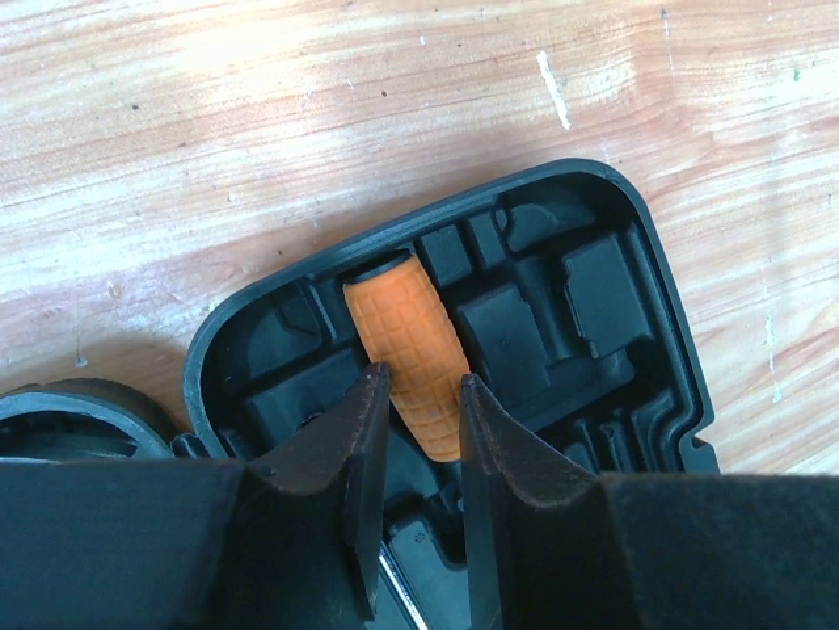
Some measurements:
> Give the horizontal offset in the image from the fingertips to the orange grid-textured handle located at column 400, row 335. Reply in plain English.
Roughly 0.7cm to the left for the orange grid-textured handle located at column 400, row 335.
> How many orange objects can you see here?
Just one.
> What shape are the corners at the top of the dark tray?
They are rounded.
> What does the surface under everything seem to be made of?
It seems to be made of wood, or something with a wood-grain look.
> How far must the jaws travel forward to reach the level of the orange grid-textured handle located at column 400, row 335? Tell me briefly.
0.5cm forward.
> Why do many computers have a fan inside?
The fan blows air over the hot parts to keep them cool.
